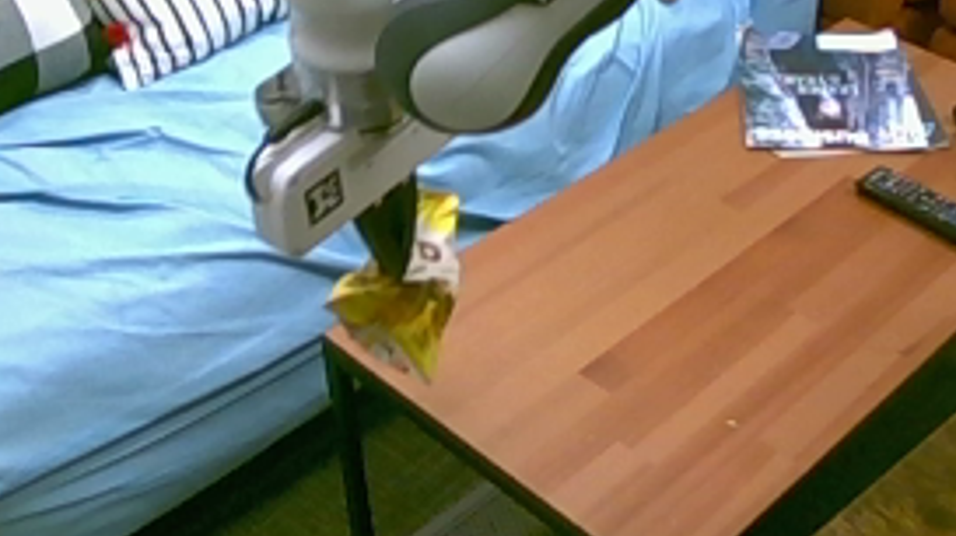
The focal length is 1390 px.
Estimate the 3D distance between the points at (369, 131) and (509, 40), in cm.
20.1
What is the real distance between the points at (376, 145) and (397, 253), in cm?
11.4
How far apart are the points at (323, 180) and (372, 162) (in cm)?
4.3
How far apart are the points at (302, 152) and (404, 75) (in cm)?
14.8
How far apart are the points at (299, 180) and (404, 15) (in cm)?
17.9
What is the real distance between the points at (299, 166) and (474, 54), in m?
0.19
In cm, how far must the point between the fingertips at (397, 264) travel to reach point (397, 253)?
2.7
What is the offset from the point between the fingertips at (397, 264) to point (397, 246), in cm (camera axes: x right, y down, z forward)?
0.4, -1.5, -2.9
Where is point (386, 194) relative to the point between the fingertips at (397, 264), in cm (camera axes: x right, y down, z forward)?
0.2, -5.4, -6.6
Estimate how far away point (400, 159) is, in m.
0.98
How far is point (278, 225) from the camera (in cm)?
91.6
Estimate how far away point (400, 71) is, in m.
0.78
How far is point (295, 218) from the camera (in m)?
0.91
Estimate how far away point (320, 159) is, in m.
0.91
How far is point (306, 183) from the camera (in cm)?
90.5
